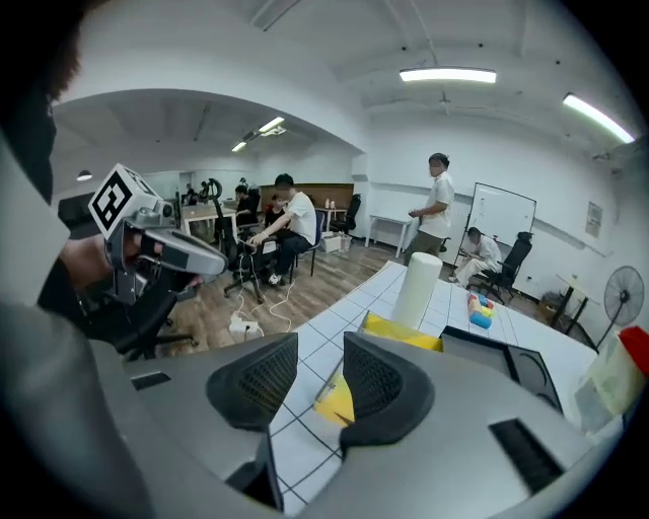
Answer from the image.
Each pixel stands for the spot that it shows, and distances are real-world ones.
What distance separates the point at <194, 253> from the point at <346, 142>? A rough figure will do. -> 332 cm
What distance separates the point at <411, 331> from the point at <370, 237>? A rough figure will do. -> 374 cm
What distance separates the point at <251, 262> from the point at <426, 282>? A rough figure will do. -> 136 cm
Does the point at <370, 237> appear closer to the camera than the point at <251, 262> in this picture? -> No
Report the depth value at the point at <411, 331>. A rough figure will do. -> 26 cm
